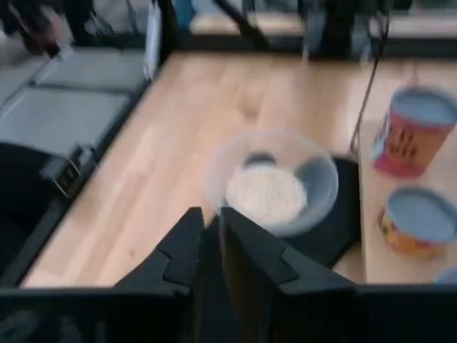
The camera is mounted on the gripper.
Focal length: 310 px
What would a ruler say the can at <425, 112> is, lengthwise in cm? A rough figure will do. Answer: 10 cm.
